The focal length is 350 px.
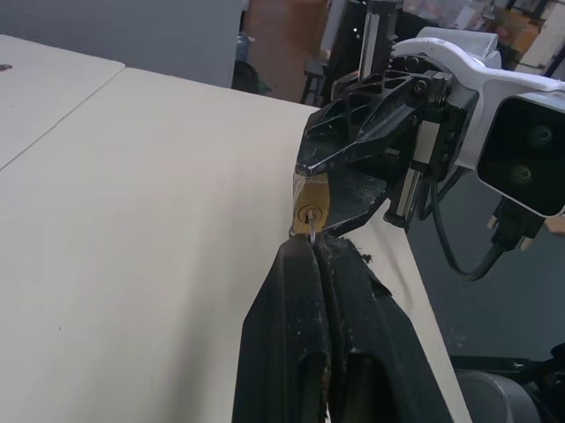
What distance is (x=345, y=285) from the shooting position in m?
0.070

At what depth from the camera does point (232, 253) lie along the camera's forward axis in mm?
283

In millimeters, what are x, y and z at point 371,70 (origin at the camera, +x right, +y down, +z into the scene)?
(37, -60, 144)

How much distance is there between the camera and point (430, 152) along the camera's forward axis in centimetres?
14.8

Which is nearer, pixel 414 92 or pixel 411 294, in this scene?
pixel 414 92

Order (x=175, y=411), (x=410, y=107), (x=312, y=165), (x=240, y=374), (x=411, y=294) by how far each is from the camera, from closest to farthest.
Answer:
1. (x=240, y=374)
2. (x=312, y=165)
3. (x=410, y=107)
4. (x=175, y=411)
5. (x=411, y=294)

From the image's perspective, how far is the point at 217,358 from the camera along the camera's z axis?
0.214 m

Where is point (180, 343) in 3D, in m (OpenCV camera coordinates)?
(-0.064, 0.081, 0.216)

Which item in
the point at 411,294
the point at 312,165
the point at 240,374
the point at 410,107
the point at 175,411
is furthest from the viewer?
the point at 411,294

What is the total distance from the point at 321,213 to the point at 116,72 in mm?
521

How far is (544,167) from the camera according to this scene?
13.9 centimetres

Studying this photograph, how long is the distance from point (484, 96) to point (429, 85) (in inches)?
1.33

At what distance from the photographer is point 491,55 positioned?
0.164 meters

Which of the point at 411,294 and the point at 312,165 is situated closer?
the point at 312,165

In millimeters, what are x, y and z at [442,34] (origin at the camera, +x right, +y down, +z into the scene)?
(78, -87, 167)

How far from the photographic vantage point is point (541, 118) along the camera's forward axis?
136mm

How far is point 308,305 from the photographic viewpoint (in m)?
0.066

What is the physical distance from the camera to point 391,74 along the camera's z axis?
0.447 feet

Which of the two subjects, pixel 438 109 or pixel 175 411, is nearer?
pixel 438 109

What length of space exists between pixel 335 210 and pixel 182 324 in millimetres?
150

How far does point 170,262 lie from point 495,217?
0.705ft

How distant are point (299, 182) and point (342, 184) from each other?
3.9 cm

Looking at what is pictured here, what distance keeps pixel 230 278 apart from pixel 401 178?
0.155m
